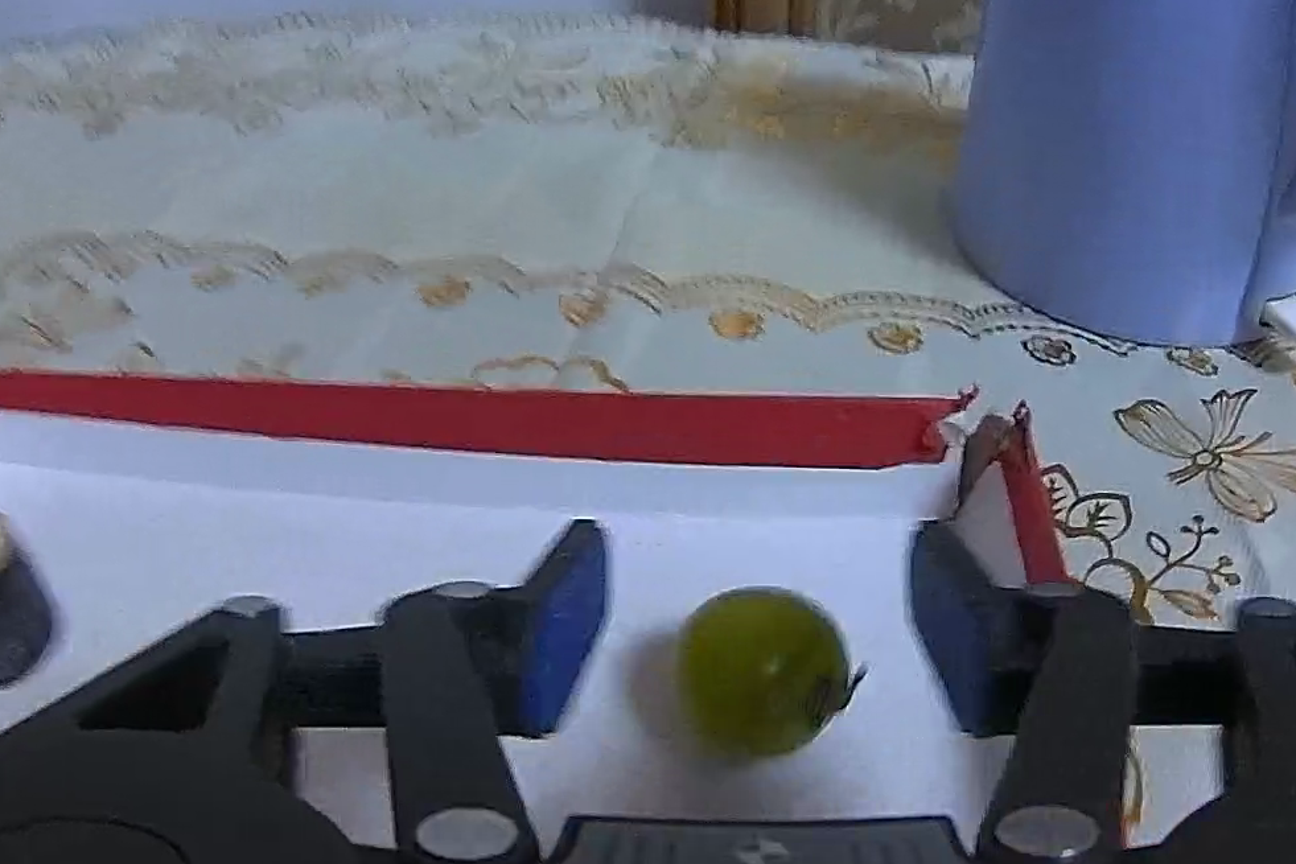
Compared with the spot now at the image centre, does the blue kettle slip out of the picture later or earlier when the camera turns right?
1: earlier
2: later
2: later
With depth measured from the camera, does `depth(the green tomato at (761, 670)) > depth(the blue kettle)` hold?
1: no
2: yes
1: no
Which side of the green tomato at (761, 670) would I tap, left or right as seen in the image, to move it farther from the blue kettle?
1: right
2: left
1: right
